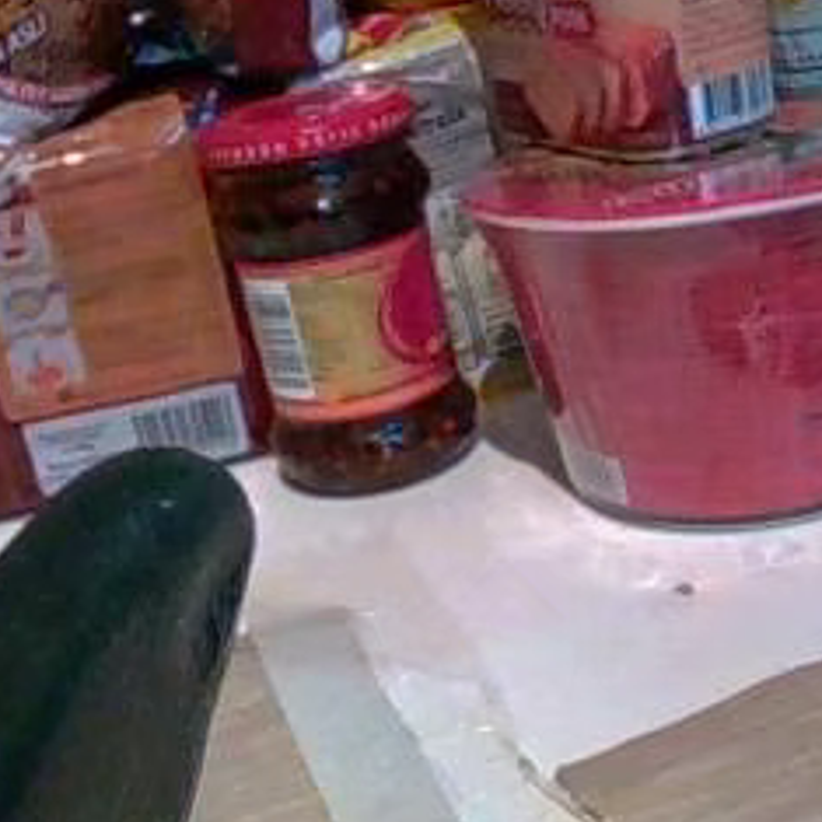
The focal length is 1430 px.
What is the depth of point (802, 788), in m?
0.249
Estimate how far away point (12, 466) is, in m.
0.421
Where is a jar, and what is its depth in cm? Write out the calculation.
Location: (316, 180)
Opposite edges: (248, 313), (432, 267)
Span in the image = √((432 − 248)² + (313 − 267)²) = 190 px
Real span ≈ 5.2 cm
Depth = focal length × real span ÷ span in the image = 1430 × 5.2 ÷ 190 = 39.1 cm
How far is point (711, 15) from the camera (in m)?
0.348
